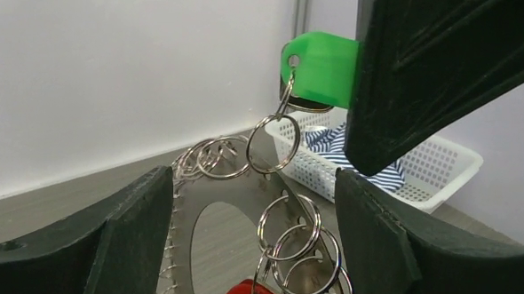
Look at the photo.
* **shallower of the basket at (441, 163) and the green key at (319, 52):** green key
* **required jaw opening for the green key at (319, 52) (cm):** 2.3
